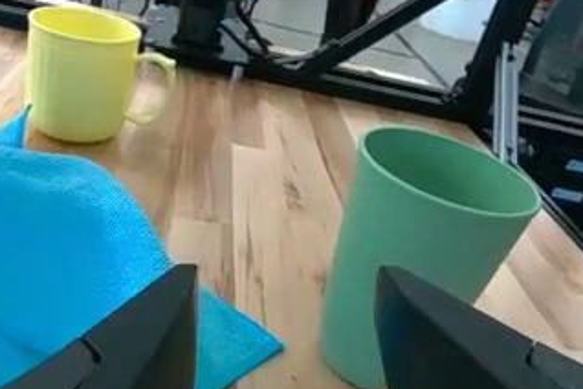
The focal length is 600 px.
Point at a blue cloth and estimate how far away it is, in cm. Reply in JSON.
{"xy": [4, 250], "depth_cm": 29.2}
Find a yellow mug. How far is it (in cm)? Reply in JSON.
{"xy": [81, 41], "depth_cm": 43.1}
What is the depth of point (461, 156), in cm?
31.1
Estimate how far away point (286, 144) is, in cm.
58.1
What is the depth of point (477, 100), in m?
0.754
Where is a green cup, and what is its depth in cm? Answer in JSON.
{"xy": [444, 206], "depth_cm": 24.0}
